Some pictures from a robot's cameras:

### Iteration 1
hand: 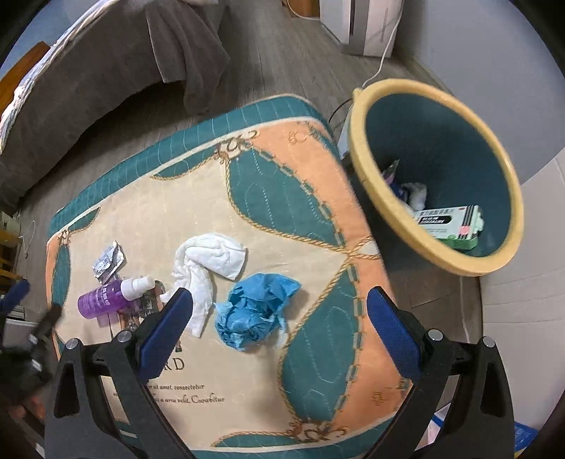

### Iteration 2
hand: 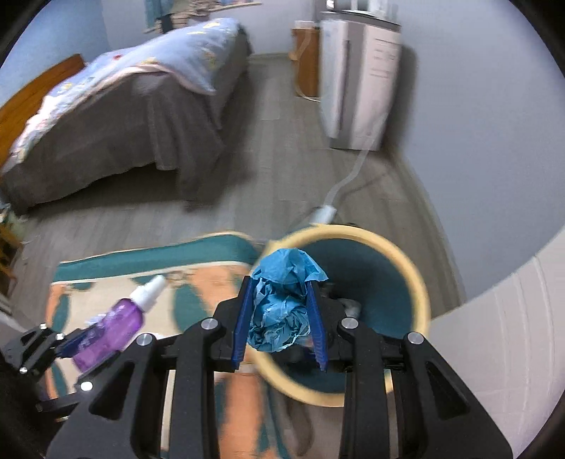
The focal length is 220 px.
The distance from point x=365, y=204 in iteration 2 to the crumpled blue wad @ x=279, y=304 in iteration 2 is 26 inches.
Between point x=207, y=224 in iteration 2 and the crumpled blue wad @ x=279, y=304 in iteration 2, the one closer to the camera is the crumpled blue wad @ x=279, y=304 in iteration 2.
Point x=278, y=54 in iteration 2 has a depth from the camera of 85 inches.
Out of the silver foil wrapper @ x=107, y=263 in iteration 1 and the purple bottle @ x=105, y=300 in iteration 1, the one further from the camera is the silver foil wrapper.
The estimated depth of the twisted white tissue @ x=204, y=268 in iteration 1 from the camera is 7 inches.
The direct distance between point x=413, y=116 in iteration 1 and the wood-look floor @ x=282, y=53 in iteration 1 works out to 28 inches.
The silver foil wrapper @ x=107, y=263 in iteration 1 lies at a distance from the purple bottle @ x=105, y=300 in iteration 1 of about 2 inches.
